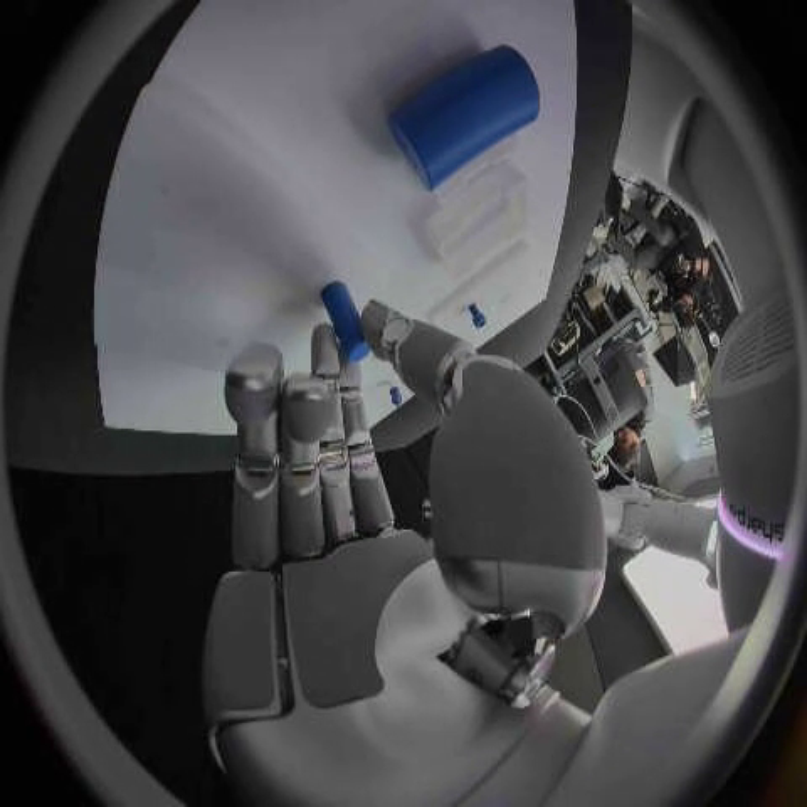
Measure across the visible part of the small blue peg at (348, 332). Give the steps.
True size ≈ 4.4 cm
Opposite edges: (331, 281), (359, 362)
Apparent size = √((359 - 331)² + (362 - 281)²) = 86 px
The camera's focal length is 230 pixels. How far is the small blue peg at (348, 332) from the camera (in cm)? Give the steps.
Depth = focal length · true size / apparent size = 230 · 4.4 / 86 = 11.8 cm
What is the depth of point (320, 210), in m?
0.093
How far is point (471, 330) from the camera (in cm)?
27.0
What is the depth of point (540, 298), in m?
0.285
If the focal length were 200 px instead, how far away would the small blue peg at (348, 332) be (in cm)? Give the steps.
Depth = focal length · true size / apparent size = 200 · 4.4 / 86 = 10.2 cm
